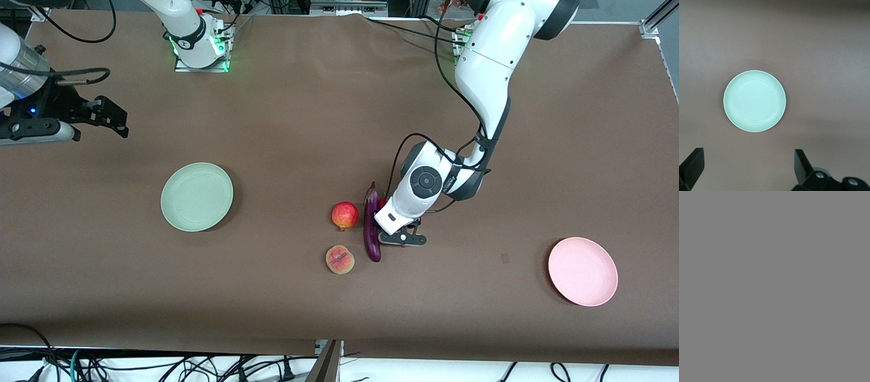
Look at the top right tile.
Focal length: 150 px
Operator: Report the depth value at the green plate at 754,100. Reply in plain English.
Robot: The green plate at 754,100 is at a depth of 576 millimeters.
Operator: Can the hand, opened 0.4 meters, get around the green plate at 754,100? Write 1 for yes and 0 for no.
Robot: 1
